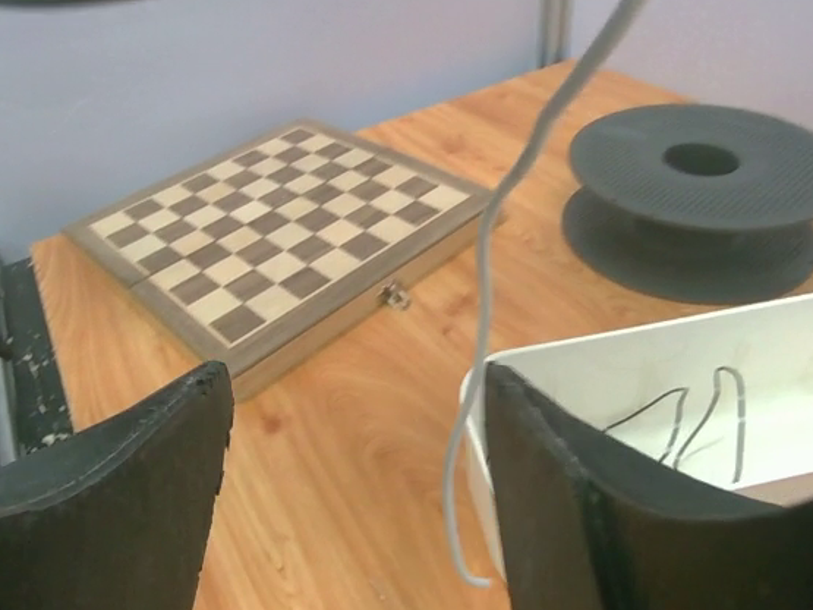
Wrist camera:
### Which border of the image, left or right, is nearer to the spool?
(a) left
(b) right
b

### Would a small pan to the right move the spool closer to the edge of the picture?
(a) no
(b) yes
a

